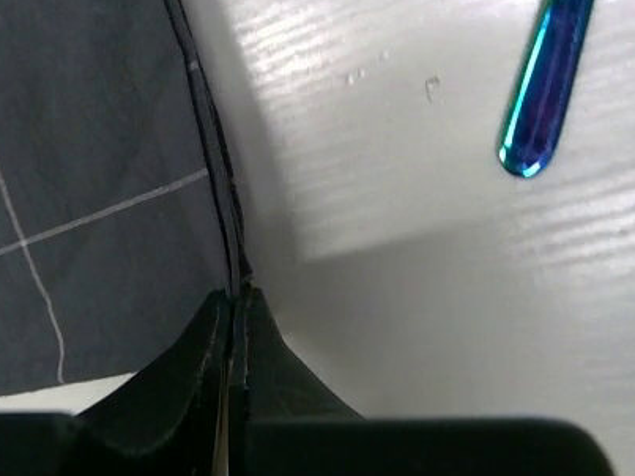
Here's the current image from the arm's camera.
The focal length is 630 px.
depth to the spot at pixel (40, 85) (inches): 6
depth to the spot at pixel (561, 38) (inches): 5
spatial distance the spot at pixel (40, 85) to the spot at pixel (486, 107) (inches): 4
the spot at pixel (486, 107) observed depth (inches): 5
